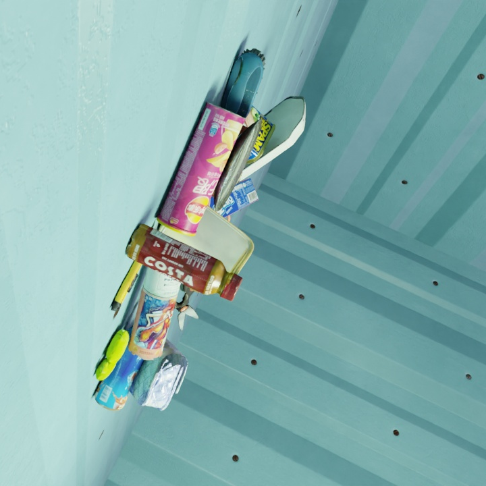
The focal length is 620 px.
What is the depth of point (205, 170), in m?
0.98
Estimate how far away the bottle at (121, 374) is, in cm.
126.5
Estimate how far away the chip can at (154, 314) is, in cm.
116.0
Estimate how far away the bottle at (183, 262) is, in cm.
92.9
